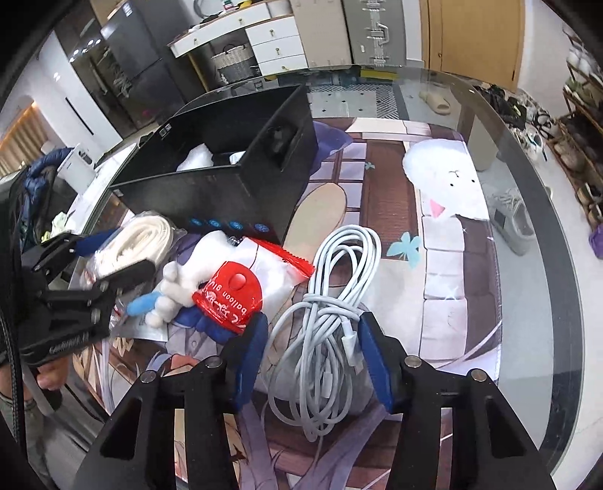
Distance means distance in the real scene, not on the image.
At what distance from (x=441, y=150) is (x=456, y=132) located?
5.3cm

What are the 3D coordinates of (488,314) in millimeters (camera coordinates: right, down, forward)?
(115, 35, 116)

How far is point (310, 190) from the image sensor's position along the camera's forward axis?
0.617 feet

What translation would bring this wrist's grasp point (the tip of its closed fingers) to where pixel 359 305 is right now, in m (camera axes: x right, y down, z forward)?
(0.027, -0.009, 0.008)

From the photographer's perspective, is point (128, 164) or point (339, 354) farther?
point (128, 164)

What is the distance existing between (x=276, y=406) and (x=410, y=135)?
0.27 metres

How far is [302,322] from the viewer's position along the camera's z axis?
0.14 meters

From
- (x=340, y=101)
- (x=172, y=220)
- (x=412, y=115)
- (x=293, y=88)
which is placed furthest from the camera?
(x=340, y=101)

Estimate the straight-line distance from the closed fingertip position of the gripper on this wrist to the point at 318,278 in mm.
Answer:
27

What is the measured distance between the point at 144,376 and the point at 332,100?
138.5 centimetres

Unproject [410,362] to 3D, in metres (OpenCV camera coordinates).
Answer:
(0.036, 0.038, 0.075)

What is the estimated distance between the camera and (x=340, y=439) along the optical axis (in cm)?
10.3

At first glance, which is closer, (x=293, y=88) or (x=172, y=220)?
(x=293, y=88)

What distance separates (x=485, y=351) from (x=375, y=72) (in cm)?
160.1

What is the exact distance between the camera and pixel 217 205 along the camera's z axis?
0.451 feet

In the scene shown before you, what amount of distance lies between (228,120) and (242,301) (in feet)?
0.60

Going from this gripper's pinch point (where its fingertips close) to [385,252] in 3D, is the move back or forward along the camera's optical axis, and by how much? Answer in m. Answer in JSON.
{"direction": "forward", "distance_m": 0.022}

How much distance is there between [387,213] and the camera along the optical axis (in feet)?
0.54

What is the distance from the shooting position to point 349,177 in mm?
188

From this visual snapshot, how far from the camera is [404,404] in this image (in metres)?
0.06

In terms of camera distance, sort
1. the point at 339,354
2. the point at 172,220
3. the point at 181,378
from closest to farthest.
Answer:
the point at 181,378, the point at 339,354, the point at 172,220

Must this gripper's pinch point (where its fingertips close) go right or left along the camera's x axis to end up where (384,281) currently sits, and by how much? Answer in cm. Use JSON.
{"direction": "right", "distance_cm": 4.4}

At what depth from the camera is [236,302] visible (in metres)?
0.13

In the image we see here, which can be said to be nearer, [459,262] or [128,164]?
[459,262]

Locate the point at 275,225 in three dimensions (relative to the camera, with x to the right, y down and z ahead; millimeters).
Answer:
(-25, -24, 154)

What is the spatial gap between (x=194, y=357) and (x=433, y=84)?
5.908 ft

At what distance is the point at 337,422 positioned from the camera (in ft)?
0.35
